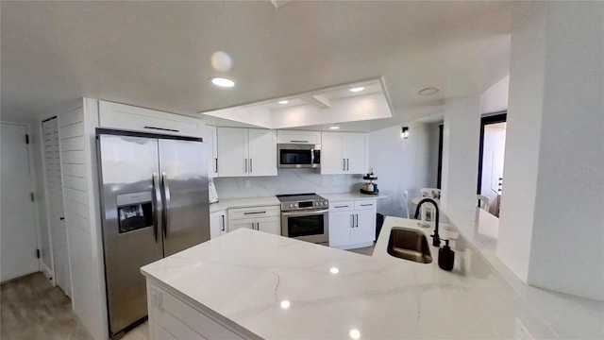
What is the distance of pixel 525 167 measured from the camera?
0.71 metres

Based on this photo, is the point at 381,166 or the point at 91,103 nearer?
the point at 91,103

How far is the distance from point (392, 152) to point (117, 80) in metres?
4.34

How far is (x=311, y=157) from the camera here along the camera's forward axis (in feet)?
11.6

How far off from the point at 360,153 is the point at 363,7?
3.26 m

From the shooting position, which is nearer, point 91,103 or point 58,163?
point 91,103

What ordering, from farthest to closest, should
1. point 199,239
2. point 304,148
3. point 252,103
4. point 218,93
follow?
1. point 304,148
2. point 199,239
3. point 252,103
4. point 218,93

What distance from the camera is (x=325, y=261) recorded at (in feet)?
4.11

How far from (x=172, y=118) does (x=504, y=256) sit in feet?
9.18

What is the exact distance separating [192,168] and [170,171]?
25 centimetres

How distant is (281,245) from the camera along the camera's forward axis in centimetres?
148

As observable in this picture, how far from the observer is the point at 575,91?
1.97 feet

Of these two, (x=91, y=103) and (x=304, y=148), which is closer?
(x=91, y=103)

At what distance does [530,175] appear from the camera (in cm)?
69

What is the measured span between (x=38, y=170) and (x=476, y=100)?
5.09 metres

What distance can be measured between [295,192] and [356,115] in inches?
73.2

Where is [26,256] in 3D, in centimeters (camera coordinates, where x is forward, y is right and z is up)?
(276, -371, -116)

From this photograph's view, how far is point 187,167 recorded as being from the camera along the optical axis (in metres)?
2.26

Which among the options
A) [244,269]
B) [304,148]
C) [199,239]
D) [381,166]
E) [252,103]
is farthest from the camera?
[381,166]

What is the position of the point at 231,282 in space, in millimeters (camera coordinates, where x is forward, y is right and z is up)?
(1054, -361, -580)

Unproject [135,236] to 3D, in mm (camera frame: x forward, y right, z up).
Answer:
(1872, -1521, -607)

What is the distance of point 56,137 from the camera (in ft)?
7.04

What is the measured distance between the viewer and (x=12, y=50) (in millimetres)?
913
